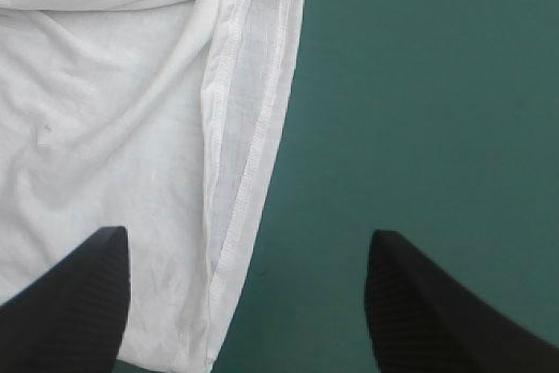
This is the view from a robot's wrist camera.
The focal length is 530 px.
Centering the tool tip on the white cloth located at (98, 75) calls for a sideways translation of 9.8 centimetres to the left.
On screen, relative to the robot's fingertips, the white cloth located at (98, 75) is higher.
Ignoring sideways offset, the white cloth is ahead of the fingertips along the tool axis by 23.5 centimetres.
